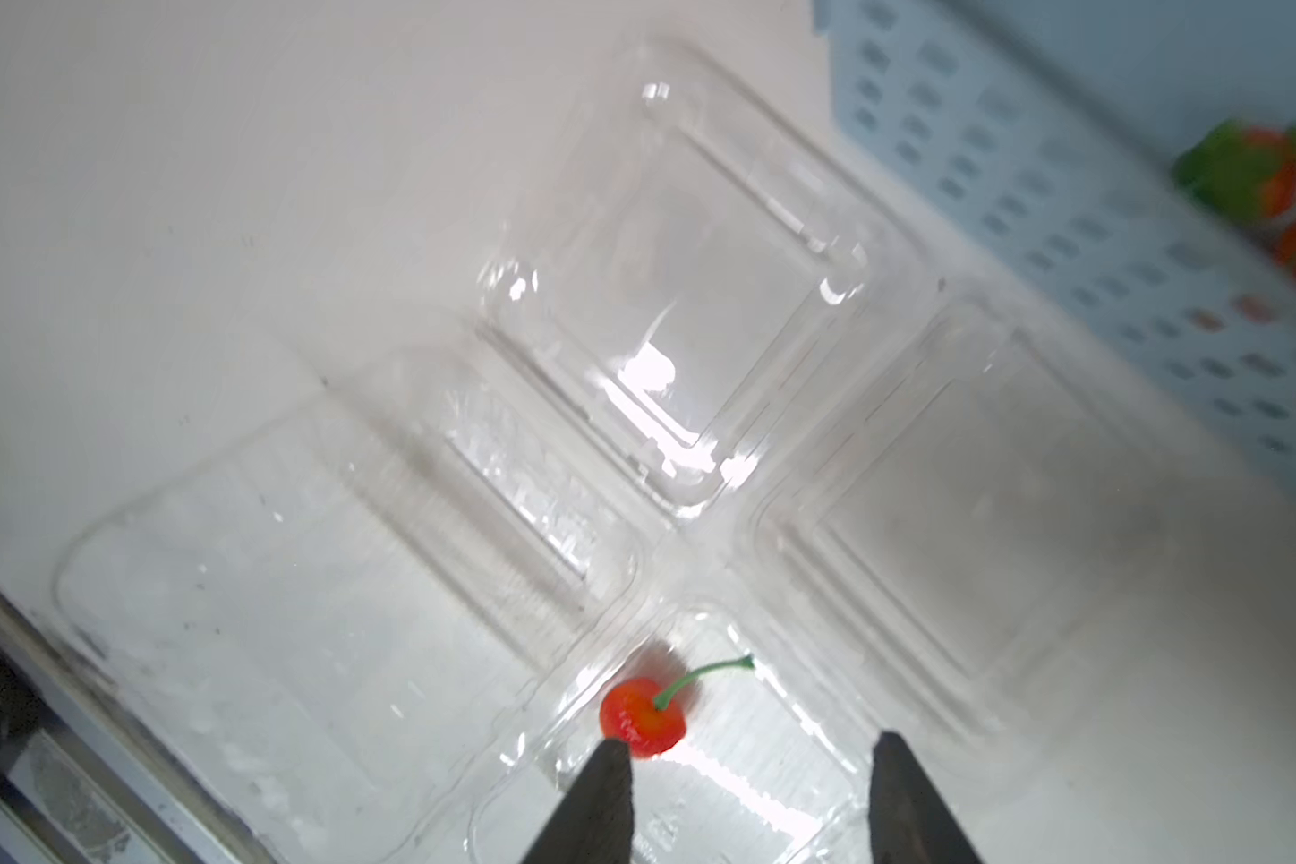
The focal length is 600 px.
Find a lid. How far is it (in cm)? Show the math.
Position in the image: (329, 610)
Edges: (181, 760), (533, 436)
Apparent size = √((533 - 181)² + (760 - 436)²) = 478 px
Actual size ≈ 17.2 cm
Depth = focal length × actual size / apparent size = 600 × 17.2 / 478 = 21.6 cm
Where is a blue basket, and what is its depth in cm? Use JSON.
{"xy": [962, 110], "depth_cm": 13.2}
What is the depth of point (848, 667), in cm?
19.1
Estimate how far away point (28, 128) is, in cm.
22.2
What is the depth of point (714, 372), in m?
0.196
